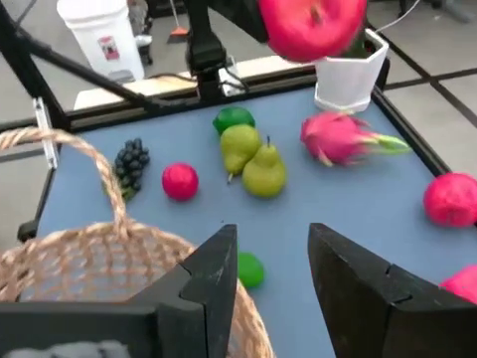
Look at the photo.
- What's the distance from the claw tips to the basket near (121, 249)? Tell me briefly.
- Distance from the fingertips to the basket near (121, 249): 11.7 inches.
- What's the distance from the claw tips to the green lime near (249, 264)? Reply in plain English.
- Distance from the fingertips to the green lime near (249, 264): 14.0 inches.
